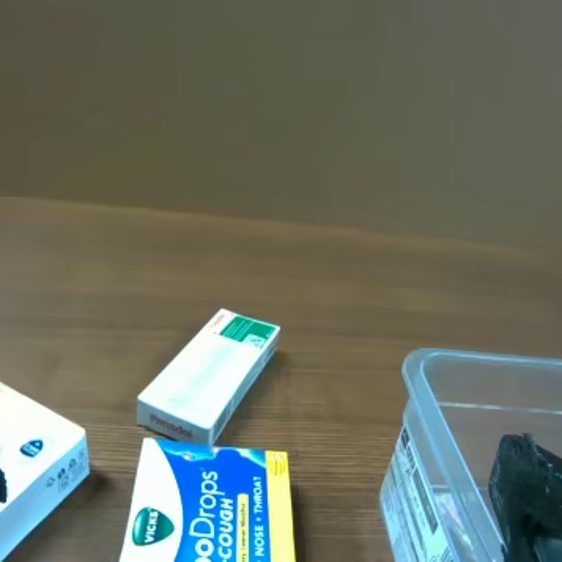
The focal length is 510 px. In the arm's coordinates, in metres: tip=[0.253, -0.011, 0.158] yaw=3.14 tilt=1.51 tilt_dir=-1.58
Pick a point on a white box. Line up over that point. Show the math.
White box: at (188, 403)
Going straight down, the gripper lands: below the image
Offset right in the image ≈ -0.016 m
Offset up in the image ≈ 0.162 m
Image right, in the arm's axes = (cos(yaw), sin(yaw)) = (cos(3.14), sin(3.14)) = (-1.000, 0.002)
Image up, in the arm's axes = (-sin(yaw), cos(yaw)) = (-0.002, -1.000)
Move = offset right · image right + offset up · image up = -0.016 · (-1.000, 0.002) + 0.162 · (-0.002, -1.000) = (0.016, -0.162) m
Target = tip + move = (0.253, -0.011) + (0.016, -0.162) = (0.269, -0.173) m
Distance to move = √(0.016² + (-0.162)²) = 0.163 m
Already lined up (within 0.02 m)? 0.163 ≥ 0.02, so no
